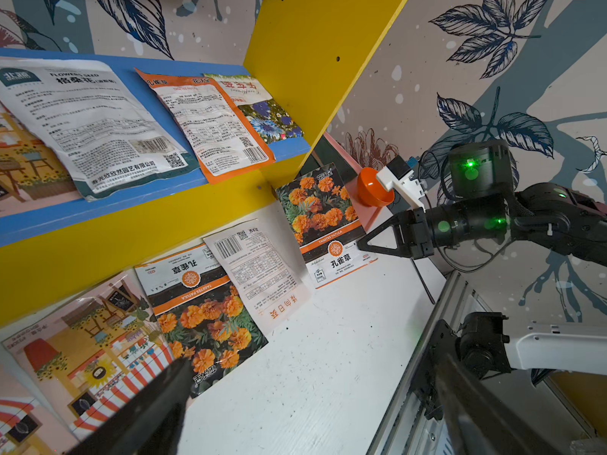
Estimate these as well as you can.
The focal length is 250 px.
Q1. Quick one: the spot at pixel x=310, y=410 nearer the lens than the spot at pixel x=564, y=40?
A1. yes

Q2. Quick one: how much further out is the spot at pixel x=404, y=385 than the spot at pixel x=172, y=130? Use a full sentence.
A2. The distance from the camera to the spot at pixel x=404, y=385 exceeds that to the spot at pixel x=172, y=130 by 0.144 meters.

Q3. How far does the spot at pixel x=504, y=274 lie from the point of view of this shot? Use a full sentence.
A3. Measured from the camera, the spot at pixel x=504, y=274 is 0.672 meters away.

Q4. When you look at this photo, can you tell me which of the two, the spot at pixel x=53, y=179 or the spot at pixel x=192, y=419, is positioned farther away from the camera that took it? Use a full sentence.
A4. Comparing how far the spot at pixel x=53, y=179 and the spot at pixel x=192, y=419 are from the camera, the farther is the spot at pixel x=192, y=419.

